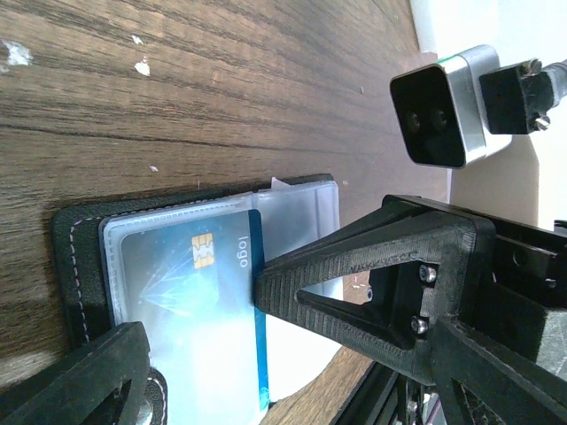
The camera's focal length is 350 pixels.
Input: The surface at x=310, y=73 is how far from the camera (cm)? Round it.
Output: around 19 centimetres
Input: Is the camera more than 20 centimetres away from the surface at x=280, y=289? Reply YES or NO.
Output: NO
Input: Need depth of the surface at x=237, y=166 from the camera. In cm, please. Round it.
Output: around 14 centimetres
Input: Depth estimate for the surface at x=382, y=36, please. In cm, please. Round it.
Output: around 30 centimetres
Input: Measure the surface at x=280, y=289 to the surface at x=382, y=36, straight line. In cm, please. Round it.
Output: around 26 centimetres
